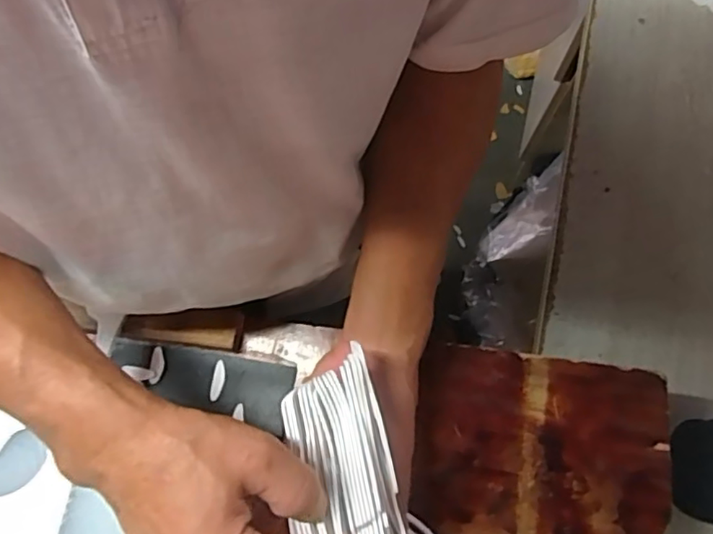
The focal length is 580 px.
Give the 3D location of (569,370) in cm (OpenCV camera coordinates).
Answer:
(18.4, 8.7, 49.4)

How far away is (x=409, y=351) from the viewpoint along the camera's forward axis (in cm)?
43.1

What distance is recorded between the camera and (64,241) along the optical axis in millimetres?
324

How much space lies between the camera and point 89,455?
32.3cm

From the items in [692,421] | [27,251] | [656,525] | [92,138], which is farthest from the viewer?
[692,421]

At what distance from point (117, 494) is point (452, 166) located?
27.6cm

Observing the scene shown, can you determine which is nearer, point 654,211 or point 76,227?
point 76,227

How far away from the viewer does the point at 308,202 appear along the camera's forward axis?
1.243 ft

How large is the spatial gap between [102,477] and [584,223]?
538mm

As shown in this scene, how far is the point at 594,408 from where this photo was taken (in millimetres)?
490

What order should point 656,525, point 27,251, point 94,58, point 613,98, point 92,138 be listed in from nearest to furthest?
point 94,58, point 92,138, point 27,251, point 656,525, point 613,98

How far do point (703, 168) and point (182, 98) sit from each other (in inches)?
25.10

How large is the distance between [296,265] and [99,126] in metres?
0.191

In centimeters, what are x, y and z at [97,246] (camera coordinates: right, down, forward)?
(-14.3, -1.4, 33.4)

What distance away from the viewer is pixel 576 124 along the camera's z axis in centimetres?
68.1

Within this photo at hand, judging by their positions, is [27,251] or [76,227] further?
[27,251]

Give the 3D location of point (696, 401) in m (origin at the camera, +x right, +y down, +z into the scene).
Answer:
(0.361, 0.140, 0.603)

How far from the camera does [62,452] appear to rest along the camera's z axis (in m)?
0.330

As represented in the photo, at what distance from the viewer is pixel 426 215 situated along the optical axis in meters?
0.405

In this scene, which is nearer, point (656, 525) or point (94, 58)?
point (94, 58)

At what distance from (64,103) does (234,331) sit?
0.284 metres

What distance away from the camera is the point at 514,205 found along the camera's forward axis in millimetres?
1091

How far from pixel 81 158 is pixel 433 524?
37.3 centimetres
